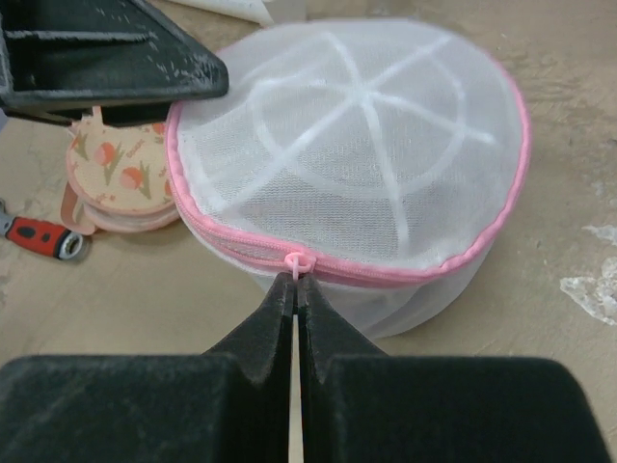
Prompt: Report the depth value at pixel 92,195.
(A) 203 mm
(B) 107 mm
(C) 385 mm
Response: (C) 385 mm

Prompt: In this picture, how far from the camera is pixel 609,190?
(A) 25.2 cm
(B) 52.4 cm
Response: (A) 25.2 cm

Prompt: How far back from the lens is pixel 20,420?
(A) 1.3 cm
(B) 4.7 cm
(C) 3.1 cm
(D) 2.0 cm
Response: (C) 3.1 cm

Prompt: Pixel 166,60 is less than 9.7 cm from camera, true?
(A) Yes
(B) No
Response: (B) No

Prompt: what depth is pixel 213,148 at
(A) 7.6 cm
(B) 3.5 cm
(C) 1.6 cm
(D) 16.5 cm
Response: (D) 16.5 cm

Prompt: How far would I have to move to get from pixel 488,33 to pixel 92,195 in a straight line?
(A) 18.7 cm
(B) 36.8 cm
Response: (B) 36.8 cm

